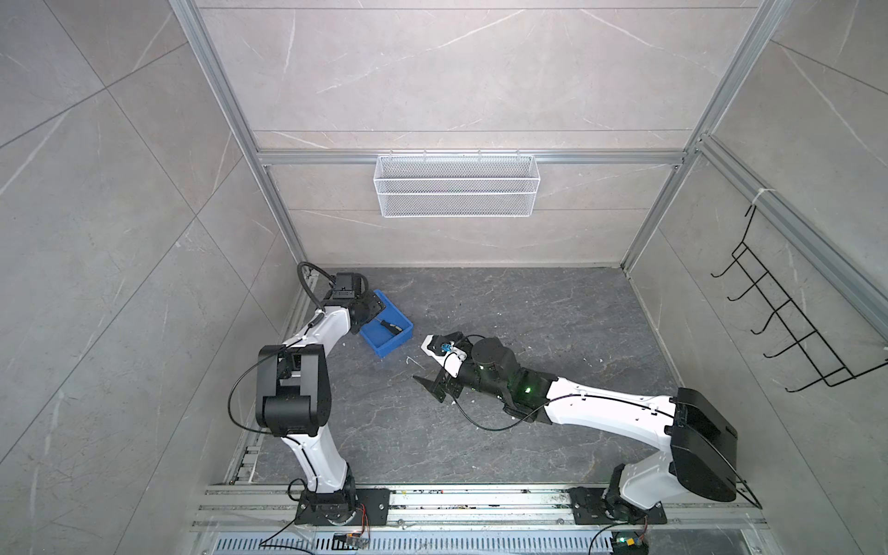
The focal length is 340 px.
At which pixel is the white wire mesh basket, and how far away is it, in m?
(399, 191), 1.026 m
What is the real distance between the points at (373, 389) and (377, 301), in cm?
24.1
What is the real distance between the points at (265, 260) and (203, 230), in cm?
25.7
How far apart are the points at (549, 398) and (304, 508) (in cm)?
60.1
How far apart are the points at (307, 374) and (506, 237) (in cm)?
85.6
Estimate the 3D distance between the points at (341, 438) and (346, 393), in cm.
11.9
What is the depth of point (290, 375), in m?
0.54
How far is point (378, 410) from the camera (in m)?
0.90
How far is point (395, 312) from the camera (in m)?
1.02
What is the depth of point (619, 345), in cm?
102.8
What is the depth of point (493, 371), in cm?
57.5
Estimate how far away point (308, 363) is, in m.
0.51
